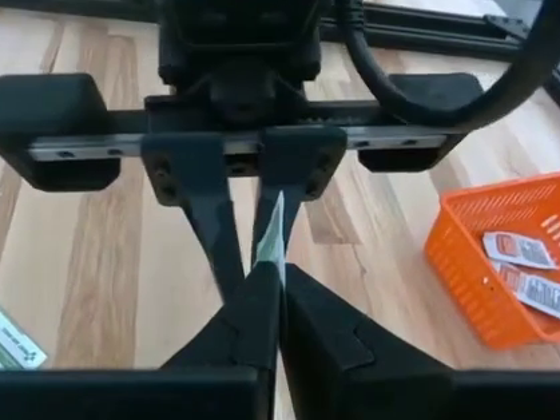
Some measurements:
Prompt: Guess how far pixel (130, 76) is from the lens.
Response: Approx. 407mm.

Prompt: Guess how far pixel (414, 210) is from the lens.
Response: Approx. 390mm.

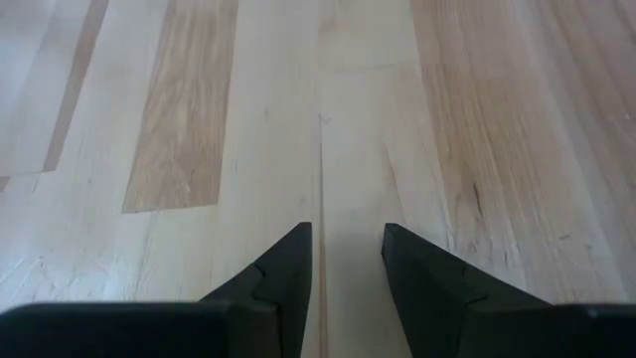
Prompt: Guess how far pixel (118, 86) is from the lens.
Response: Approx. 160mm.

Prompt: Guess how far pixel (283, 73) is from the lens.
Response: Approx. 145mm.

